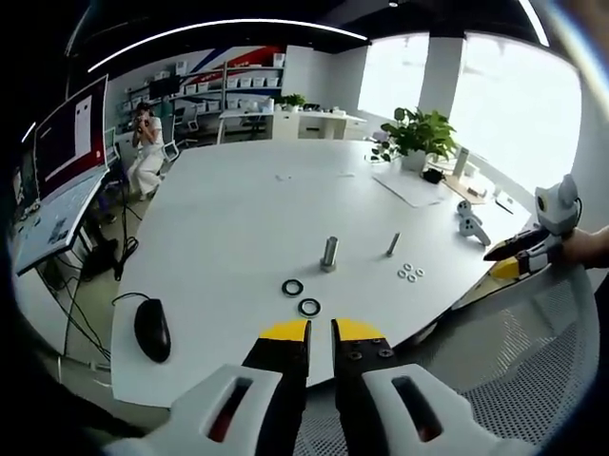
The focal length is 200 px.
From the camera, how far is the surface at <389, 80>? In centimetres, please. About 276.8 centimetres.
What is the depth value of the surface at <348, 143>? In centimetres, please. About 122.5 centimetres.
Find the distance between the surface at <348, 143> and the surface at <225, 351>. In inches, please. About 50.6 inches.
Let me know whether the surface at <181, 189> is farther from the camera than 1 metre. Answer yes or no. No.
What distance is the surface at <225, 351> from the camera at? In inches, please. About 8.9 inches.
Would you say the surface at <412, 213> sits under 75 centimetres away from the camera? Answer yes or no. Yes.
